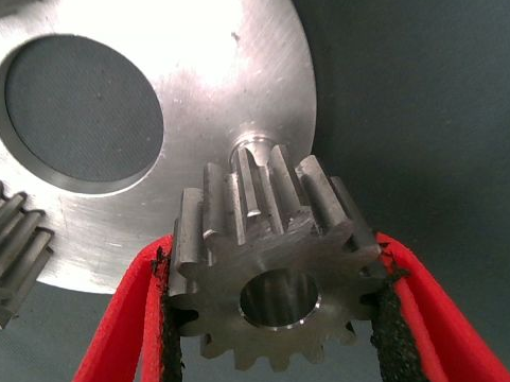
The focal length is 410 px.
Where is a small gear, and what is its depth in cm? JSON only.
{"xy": [275, 266], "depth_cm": 7.4}
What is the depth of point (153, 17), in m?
0.107
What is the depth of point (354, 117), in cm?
12.5
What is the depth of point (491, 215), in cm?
14.0
